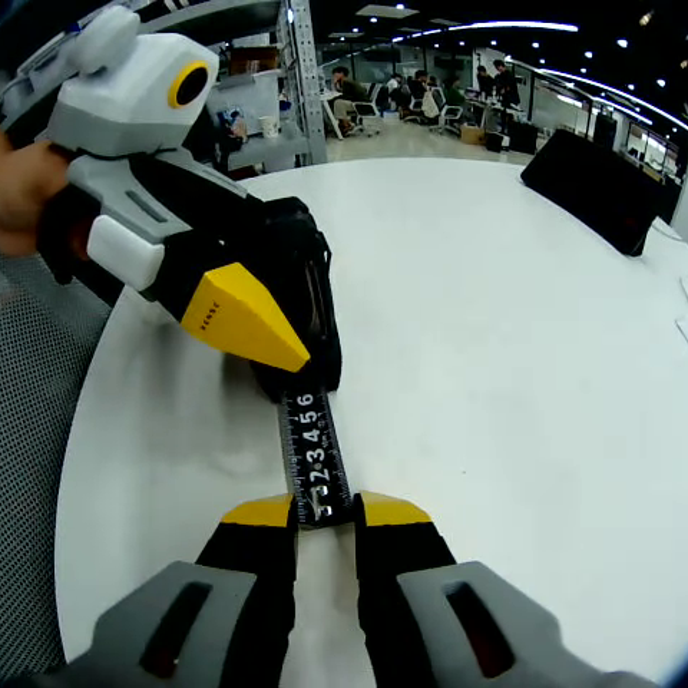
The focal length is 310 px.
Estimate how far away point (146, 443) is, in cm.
14.8
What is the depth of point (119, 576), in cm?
9.8
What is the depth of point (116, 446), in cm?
14.8
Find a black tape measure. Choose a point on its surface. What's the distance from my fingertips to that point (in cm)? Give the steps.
Where the fingertips would meet: at (326, 491), depth ≈ 12.5 cm
Black tape measure: at (307, 423), depth ≈ 13.5 cm
Ahead = object depth − fingertip depth = 13.5 − 12.5 = 1.0 cm
Right of the fingertips ≈ -0.8 cm
Down from the fingertips ≈ -3.0 cm
Straight-line distance = √(ahead² + right² + down²) = √(1.0² + (-0.8)² + (-3.0)²) = 3.3 cm
